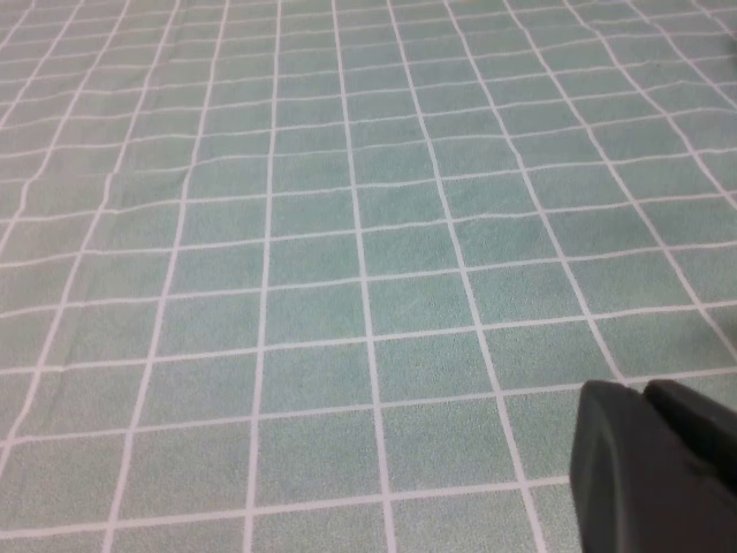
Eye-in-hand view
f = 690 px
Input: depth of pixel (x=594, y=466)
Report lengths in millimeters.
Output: Roughly 102 mm.
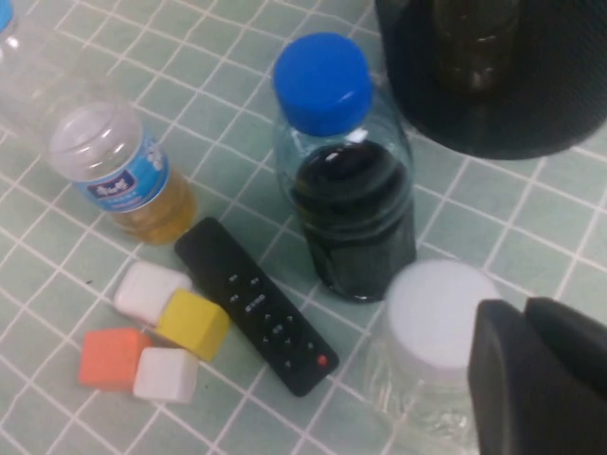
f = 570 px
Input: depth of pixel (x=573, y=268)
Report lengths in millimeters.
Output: Roughly 390 mm.
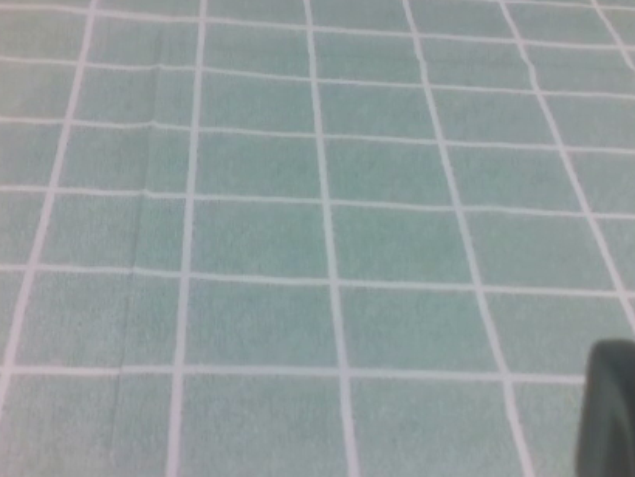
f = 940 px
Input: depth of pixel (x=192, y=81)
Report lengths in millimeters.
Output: Roughly 425 mm.
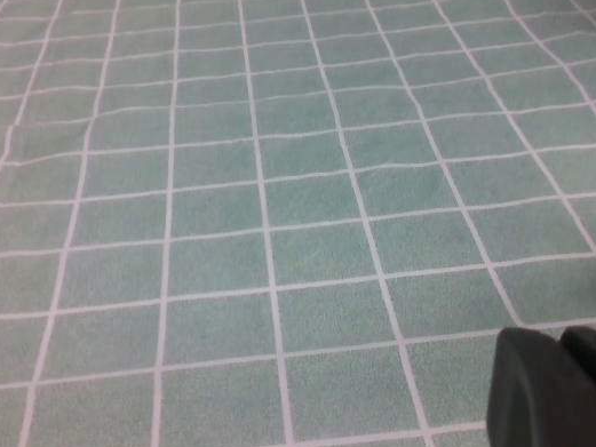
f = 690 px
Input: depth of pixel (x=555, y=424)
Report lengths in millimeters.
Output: Roughly 84 mm.
